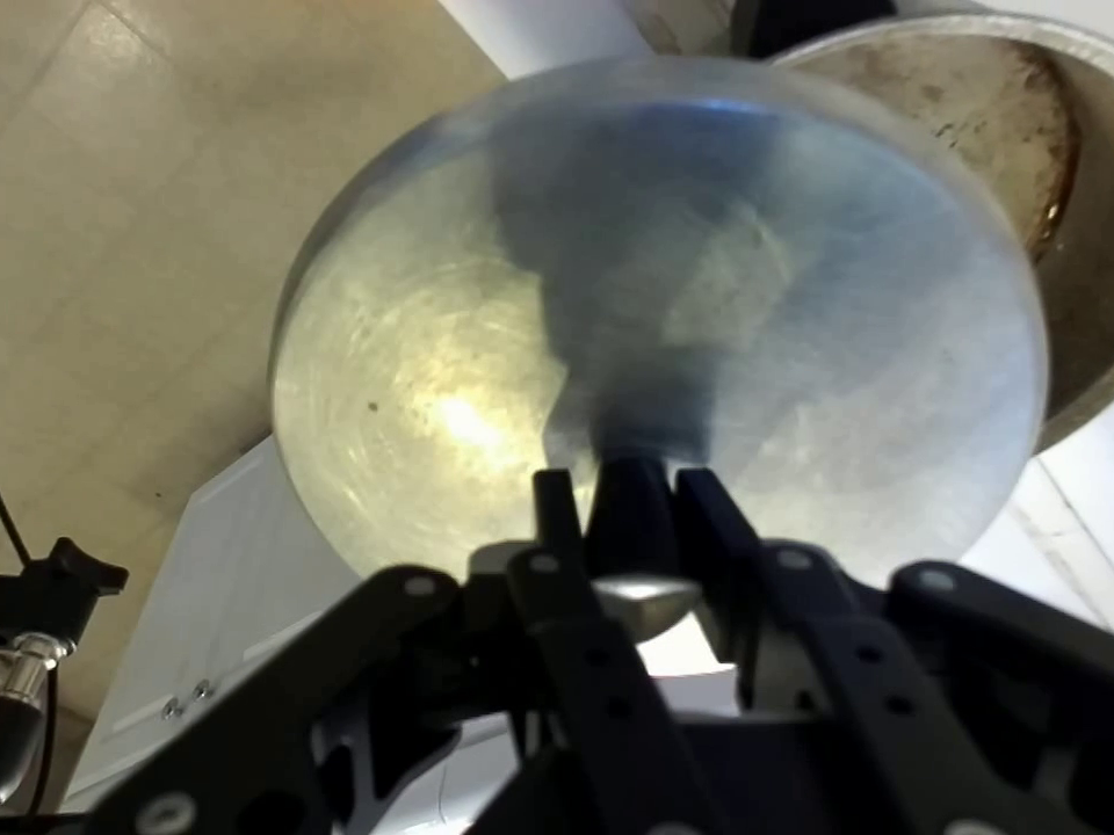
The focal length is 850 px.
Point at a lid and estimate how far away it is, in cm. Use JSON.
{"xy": [656, 300], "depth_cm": 14.8}
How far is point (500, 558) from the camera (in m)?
0.143
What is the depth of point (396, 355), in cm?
16.0
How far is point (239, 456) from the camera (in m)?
1.690
